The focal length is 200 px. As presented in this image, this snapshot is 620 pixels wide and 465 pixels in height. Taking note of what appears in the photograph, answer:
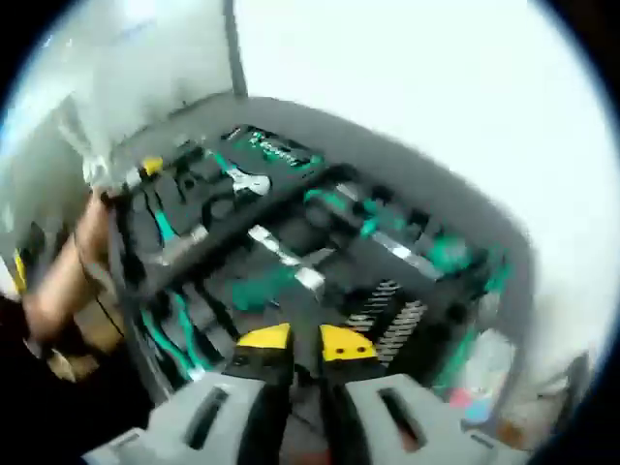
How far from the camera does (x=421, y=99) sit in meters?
0.356

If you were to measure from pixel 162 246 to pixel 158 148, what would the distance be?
1.499 feet

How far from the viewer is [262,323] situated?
174 millimetres

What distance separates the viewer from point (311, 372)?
0.466ft

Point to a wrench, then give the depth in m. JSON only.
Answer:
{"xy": [242, 181], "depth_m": 0.300}

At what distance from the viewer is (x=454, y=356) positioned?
0.141 meters

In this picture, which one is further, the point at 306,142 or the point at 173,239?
the point at 306,142

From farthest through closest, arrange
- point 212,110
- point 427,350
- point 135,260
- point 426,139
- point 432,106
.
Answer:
1. point 212,110
2. point 426,139
3. point 432,106
4. point 135,260
5. point 427,350

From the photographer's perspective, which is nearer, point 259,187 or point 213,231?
point 213,231

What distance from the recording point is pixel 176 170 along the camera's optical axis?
334 millimetres

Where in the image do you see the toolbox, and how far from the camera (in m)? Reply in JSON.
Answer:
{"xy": [291, 252], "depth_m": 0.225}

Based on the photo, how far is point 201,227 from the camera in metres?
0.243

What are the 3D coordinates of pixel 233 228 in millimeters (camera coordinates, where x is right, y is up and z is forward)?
(-92, 4, 242)

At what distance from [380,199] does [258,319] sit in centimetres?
22.7

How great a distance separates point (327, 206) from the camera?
0.878 ft

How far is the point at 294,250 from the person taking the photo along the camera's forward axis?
0.226m

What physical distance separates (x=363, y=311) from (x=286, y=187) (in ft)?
0.643

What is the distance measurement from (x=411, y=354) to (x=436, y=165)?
0.428m

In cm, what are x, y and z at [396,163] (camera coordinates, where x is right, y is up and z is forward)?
(18.1, 14.1, 37.7)
